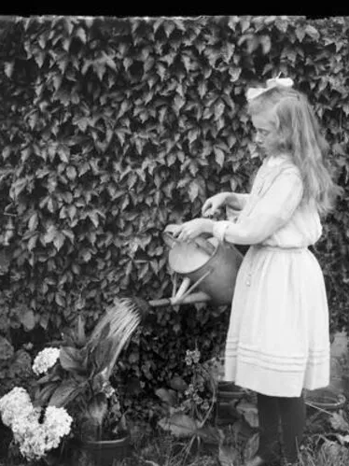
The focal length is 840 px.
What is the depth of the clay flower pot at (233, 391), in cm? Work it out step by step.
Opposite edges: (216, 393), (247, 393)
Physical size ≈ 16.7 cm
Apparent size = 247 − 216 = 31 px
Distance = focal length × physical size ÷ apparent size = 840 × 16.7 ÷ 31 = 452.5 cm
